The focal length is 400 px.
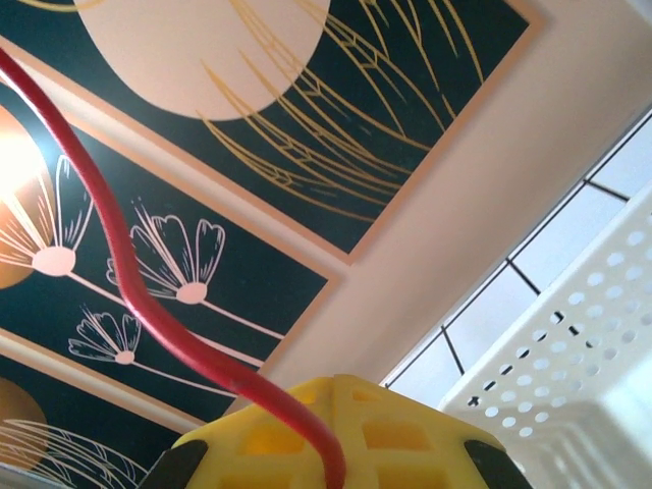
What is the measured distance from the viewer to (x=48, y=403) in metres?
0.590

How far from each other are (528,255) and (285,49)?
31.3cm

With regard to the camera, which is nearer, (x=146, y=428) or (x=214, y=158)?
(x=214, y=158)

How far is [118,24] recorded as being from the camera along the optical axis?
1.285ft

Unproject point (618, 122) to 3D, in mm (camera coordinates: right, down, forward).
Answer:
(312, -134, 424)

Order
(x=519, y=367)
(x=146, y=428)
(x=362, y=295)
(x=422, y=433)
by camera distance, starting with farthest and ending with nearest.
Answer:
(x=146, y=428)
(x=362, y=295)
(x=519, y=367)
(x=422, y=433)

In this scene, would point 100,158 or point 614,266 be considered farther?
point 100,158

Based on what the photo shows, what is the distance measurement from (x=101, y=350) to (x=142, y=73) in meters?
0.371

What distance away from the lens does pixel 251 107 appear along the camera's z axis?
426mm

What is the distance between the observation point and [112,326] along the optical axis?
0.536m

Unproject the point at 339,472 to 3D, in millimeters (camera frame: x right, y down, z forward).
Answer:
(2, 32, 58)

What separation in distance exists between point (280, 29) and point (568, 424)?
0.412 metres

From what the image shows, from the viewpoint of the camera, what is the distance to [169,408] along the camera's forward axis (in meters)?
0.596

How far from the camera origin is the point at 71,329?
1.762 feet

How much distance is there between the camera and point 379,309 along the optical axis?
52.5cm

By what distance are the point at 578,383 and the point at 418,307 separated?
27.3 centimetres

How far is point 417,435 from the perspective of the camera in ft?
0.224
